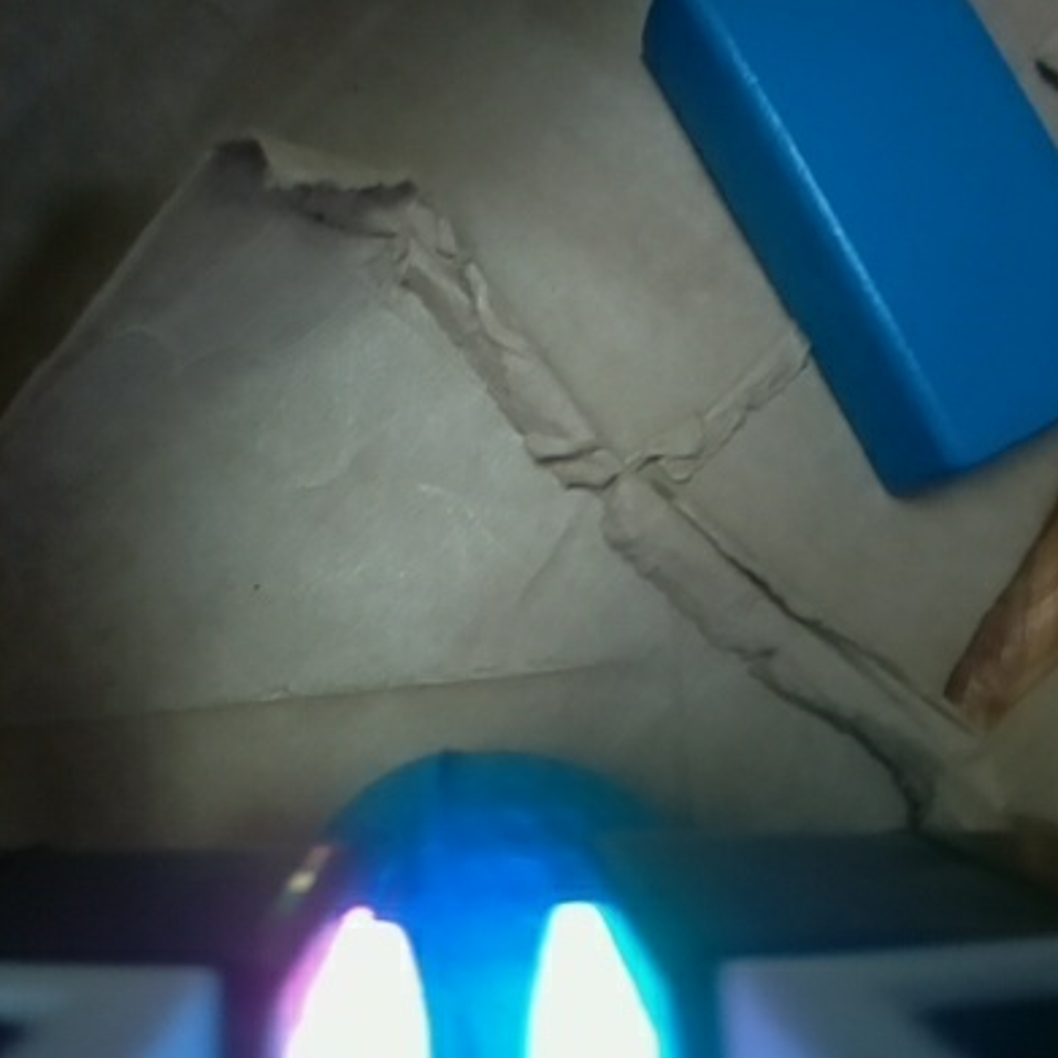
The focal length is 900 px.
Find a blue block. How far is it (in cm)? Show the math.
Position in the image: (910, 209)
Edge pixels: (756, 252), (1025, 101)
Apparent size = √((1025 − 756)² + (252 − 101)²) = 308 px
Real size ≈ 3.2 cm
Depth = focal length × real size ÷ apparent size = 900 × 3.2 ÷ 308 = 9.4 cm
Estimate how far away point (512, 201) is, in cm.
10.4
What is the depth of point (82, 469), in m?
0.10
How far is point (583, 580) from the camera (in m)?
0.10
